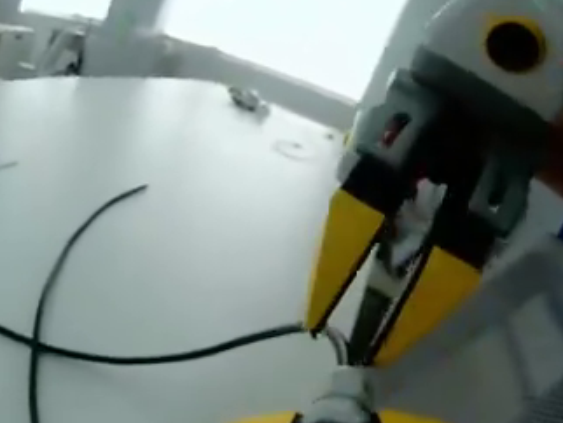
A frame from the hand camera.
Operator: what is distance between the gland at pixel (333, 416) and point (34, 97)
(in mm) Just the number.
Robot: 1097
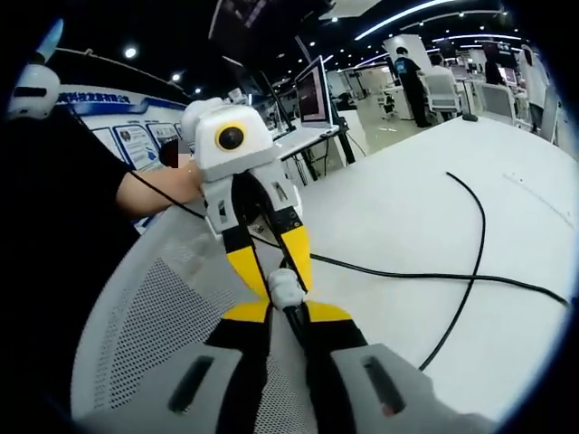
Operator: what is distance between point (345, 297) and point (358, 205)
(in mm) Just the number.
Robot: 237
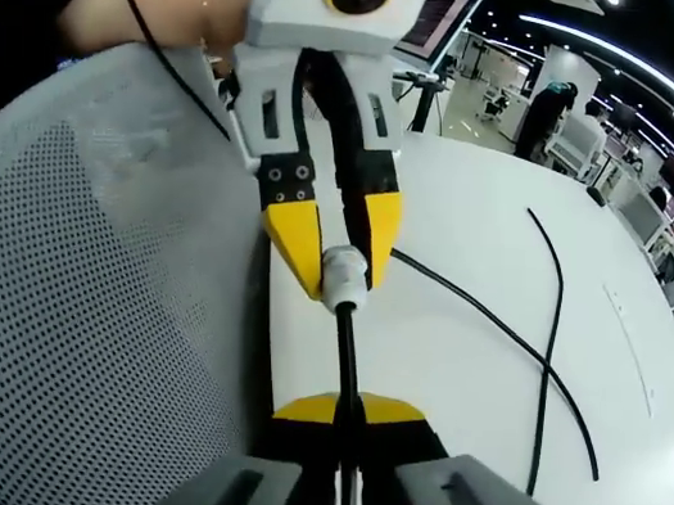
Operator: what is distance between point (412, 256) and the gland at pixel (342, 278)
(in mm) Just the number.
Robot: 199
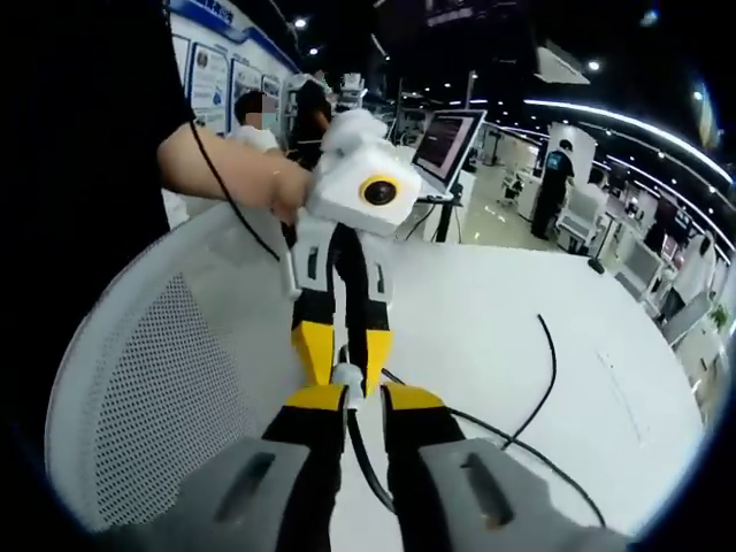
Operator: what is distance between point (534, 211) and point (466, 121)
(in mm) Just the number.
Robot: 3729
